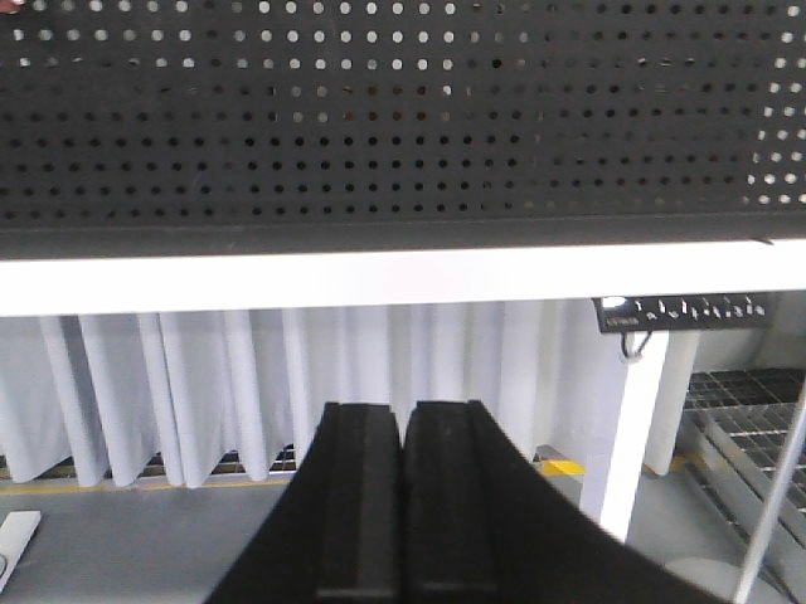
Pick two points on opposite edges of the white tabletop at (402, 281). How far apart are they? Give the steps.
True span ≈ 3.8 cm
Edge pixels: (402, 252), (403, 303)
Span in the image = √((403 − 402)² + (303 − 252)²) = 51 px
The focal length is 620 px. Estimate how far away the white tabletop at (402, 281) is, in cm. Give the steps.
Depth = focal length × true span / span in the image = 620 × 3.8 / 51 = 46.2 cm
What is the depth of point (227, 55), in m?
0.392
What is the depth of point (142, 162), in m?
0.414
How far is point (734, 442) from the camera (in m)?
1.302
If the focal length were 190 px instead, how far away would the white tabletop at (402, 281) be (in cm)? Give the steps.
Depth = focal length × true span / span in the image = 190 × 3.8 / 51 = 14.2 cm
